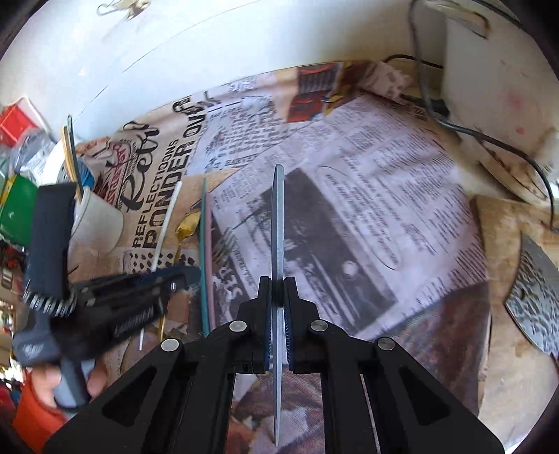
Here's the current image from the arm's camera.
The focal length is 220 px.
Is the distance from the camera to the newspaper sheet at <367, 217> smaller than the distance from the camera to the white cup at <98, 217>? Yep.
Which one is more in the foreground, the teal stick at <203, 251> or the spot at <417, 309>? The closer one is the spot at <417, 309>.
The white cup at <98, 217> is how far from the newspaper sheet at <367, 217>? Looks like 14.1 inches.
quick q: the spoon at <187, 224> under 7 inches from the cam? Nope.
Need depth of the spot at <372, 297> from the camera. 6.3 inches, roughly.
For this image, is the spot at <455, 244> less than 3 inches away from the camera? Nope.
In the actual world, the spot at <417, 309> is how far from the spoon at <187, 224>? I'd say 10.1 inches.
Say the depth of the spot at <397, 224>. Roughly 6.9 inches from the viewpoint.
